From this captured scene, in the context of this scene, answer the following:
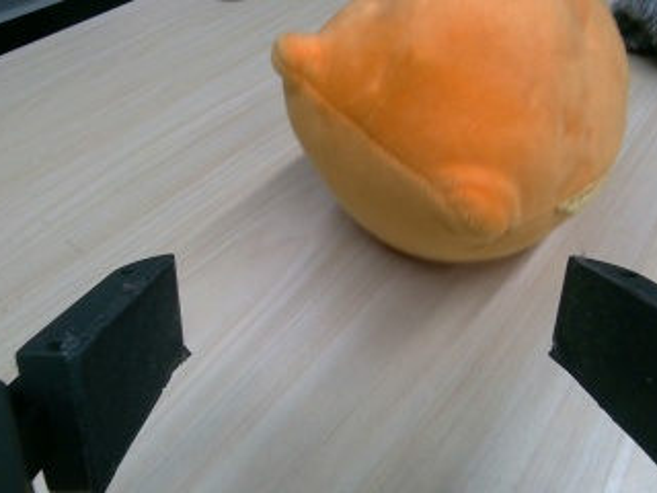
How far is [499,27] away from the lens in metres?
0.134

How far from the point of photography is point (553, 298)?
189 mm

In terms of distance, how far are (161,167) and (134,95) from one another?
97 millimetres

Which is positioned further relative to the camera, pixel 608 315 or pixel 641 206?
pixel 641 206

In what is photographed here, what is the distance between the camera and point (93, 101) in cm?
32.7

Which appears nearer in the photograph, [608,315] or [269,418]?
[608,315]

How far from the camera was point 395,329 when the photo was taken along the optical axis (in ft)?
0.610

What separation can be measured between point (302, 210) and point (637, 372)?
178mm

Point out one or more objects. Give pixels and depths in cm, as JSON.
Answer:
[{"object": "plush", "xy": [469, 114], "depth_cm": 13.5}]

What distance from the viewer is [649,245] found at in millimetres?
203

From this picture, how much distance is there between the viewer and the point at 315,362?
0.179 meters

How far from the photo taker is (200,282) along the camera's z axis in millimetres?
211

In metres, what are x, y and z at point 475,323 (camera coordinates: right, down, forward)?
(0.061, 0.032, 0.185)

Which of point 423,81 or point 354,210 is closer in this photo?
point 423,81

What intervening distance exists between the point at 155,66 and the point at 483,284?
30.6cm

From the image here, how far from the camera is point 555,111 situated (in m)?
0.141

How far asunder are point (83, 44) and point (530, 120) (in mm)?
406

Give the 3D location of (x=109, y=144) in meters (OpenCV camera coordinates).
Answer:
(-0.143, -0.066, 0.290)
